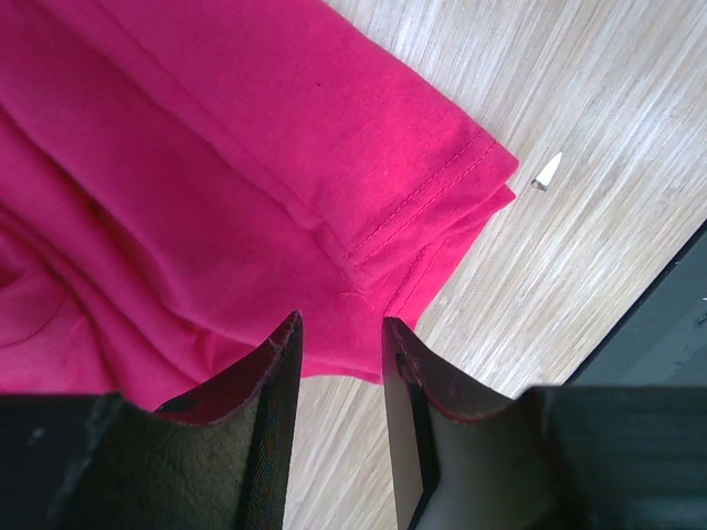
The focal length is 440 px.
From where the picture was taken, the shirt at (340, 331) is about 8 inches away.
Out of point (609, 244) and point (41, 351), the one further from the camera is point (609, 244).
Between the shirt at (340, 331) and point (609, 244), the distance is 5 inches.
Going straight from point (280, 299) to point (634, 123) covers 6 inches.
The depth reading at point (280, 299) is 7 inches.
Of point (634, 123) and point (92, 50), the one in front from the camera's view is point (92, 50).
